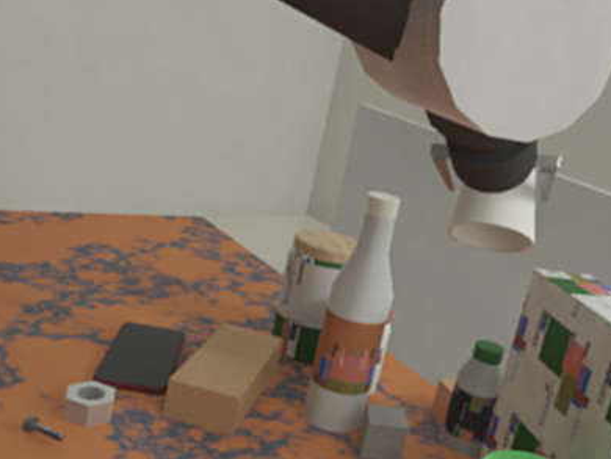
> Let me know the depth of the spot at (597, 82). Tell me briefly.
I'd estimate 36.9 centimetres.
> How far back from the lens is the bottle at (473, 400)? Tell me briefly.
Maybe 73.7 centimetres.
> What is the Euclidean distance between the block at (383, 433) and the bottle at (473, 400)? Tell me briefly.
9.9 centimetres or so.
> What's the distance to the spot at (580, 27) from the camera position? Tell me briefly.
I'd estimate 35.6 centimetres.
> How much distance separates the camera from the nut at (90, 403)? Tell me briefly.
Maybe 68.6 centimetres.
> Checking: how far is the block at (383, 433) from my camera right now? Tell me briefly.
70.6 centimetres from the camera.
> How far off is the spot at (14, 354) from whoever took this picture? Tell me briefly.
I'd estimate 78.7 centimetres.
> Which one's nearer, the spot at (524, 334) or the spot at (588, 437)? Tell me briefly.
The spot at (588, 437) is closer.
